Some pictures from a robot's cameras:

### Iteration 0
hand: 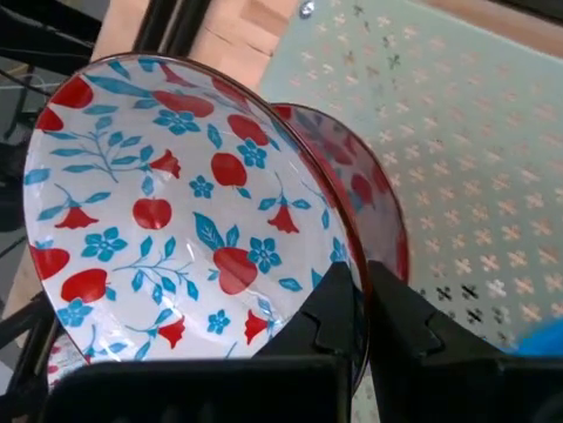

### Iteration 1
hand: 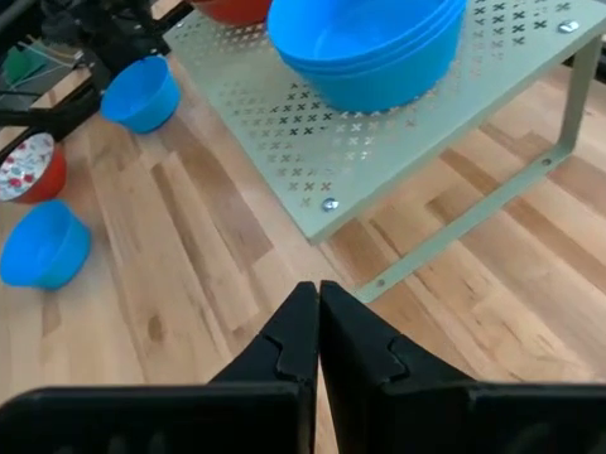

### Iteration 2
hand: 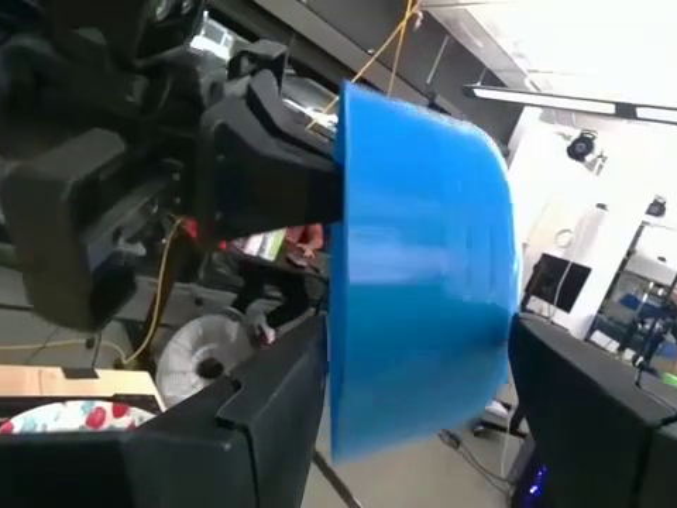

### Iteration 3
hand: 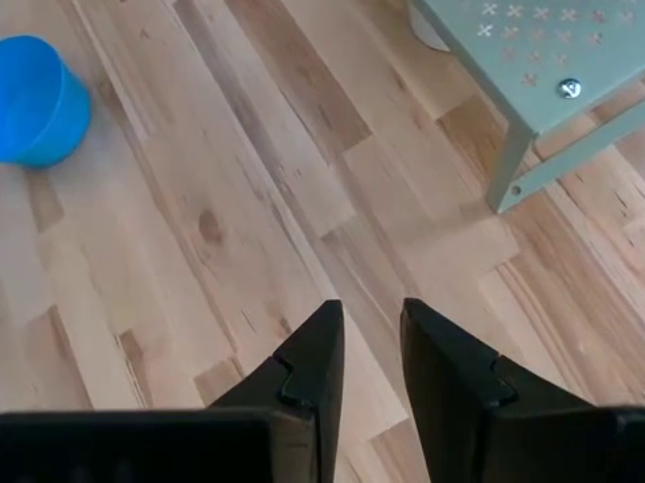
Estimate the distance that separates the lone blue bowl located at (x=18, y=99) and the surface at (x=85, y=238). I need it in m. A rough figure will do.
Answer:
0.17 m
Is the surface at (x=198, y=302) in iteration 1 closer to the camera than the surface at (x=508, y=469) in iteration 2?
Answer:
yep
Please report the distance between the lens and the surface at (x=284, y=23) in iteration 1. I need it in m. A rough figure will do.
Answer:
0.26 m
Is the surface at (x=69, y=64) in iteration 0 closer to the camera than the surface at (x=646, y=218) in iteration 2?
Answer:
yep
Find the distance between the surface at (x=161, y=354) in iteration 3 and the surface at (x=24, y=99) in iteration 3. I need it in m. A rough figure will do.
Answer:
0.29 m
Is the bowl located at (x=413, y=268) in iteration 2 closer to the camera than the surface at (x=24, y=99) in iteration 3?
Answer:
yep
